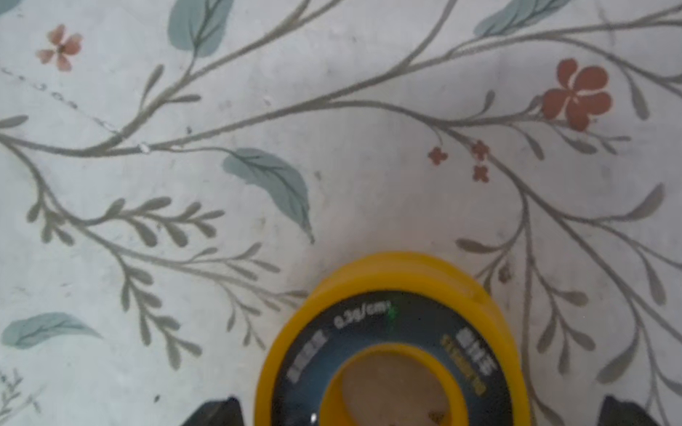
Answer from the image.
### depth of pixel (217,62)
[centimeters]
approx. 12.1 centimeters

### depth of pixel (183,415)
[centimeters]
approx. 12.9 centimeters

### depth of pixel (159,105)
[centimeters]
approx. 12.5 centimeters

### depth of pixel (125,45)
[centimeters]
approx. 12.6 centimeters

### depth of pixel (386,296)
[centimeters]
approx. 9.8 centimeters

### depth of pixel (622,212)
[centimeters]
approx. 10.4 centimeters

